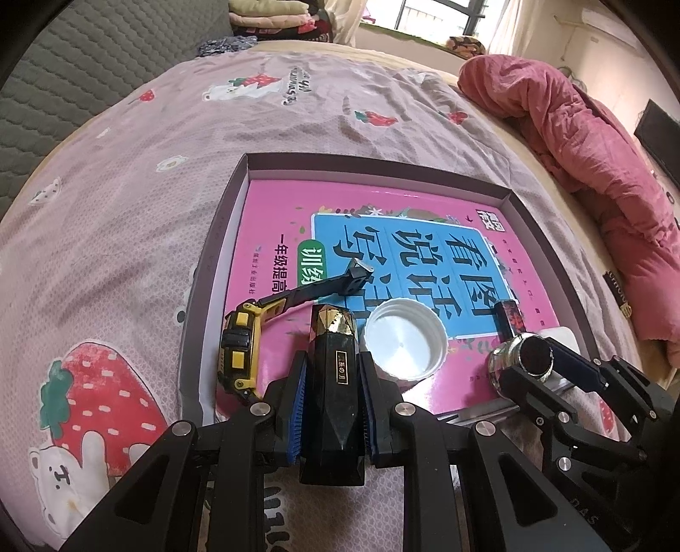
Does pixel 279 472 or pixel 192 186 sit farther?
pixel 192 186

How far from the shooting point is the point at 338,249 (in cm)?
19.0

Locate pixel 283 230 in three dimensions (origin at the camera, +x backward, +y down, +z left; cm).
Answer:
(-19.3, -4.6, 4.0)

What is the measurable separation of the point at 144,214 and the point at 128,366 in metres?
0.134

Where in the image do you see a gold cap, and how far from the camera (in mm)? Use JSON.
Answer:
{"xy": [335, 322], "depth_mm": 119}

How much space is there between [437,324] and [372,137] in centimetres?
27.5

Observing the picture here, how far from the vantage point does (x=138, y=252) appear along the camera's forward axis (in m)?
0.157

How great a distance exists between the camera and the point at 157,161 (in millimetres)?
219

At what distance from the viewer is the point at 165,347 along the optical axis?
0.438 feet

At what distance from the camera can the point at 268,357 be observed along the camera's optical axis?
13.9cm

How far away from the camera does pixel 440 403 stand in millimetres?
137

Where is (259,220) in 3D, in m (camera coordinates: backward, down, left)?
(-0.195, -0.055, 0.060)

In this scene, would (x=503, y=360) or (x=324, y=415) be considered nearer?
(x=324, y=415)

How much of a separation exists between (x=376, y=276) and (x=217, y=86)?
50.4cm

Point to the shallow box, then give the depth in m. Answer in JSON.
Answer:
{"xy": [213, 255], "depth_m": 0.148}

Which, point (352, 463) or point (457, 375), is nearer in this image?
point (352, 463)

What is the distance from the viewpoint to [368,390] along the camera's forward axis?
9.1 centimetres

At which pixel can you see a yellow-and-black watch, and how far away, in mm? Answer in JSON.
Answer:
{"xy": [240, 344], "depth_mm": 100}

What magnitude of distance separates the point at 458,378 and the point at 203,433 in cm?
14.4

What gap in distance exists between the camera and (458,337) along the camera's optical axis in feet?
0.532
